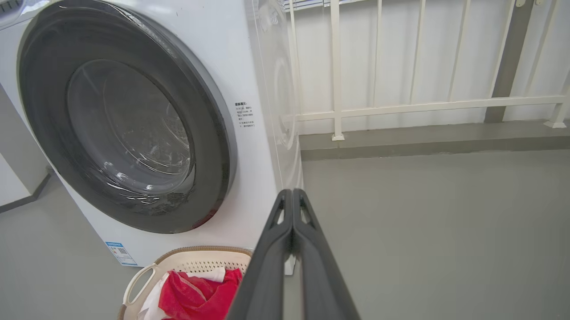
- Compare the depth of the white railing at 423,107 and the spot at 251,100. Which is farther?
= white railing at 423,107
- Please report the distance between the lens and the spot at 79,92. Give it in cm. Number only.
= 45.9
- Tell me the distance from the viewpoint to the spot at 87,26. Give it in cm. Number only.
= 33.3
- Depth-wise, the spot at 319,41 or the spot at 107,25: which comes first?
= spot at 107,25
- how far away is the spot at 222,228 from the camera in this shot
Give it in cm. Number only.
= 54.7
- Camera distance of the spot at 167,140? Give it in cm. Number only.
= 51.8
